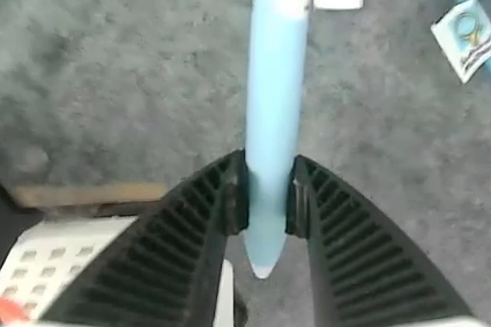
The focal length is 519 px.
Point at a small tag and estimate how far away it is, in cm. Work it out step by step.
Pixel: (467, 36)
Edges: (449, 9), (483, 63)
Apparent span = √((483 - 449)² + (63 - 9)²) = 64 px
Actual span ≈ 2.9 cm
Distance = focal length × actual span / apparent span = 519 × 2.9 / 64 = 23.5 cm
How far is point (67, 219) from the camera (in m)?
0.22
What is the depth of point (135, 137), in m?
0.22
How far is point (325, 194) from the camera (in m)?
0.12
